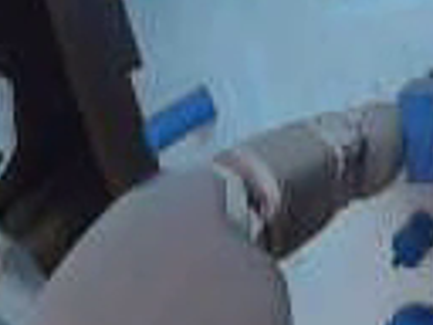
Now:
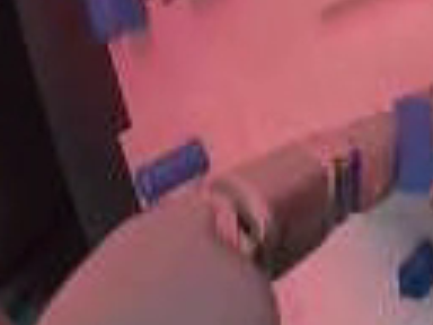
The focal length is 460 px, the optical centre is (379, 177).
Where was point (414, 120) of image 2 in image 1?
[418, 113]
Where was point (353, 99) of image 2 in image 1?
[357, 70]
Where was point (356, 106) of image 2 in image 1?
[363, 82]
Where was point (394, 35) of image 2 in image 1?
[398, 13]
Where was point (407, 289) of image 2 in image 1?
[405, 258]
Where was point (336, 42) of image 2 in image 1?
[342, 12]
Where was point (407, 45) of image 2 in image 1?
[411, 25]
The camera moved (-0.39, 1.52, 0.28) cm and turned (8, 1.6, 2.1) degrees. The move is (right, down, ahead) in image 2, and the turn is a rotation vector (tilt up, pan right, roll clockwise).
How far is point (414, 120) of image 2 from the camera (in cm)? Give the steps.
Same point in image 1: (418, 113)
Lens distortion: too large to triangulate
Depth by eye ≈ 13.0 cm
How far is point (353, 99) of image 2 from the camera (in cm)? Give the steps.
Same point in image 1: (357, 70)
Lens distortion: too large to triangulate
Depth by eye ≈ 16.6 cm
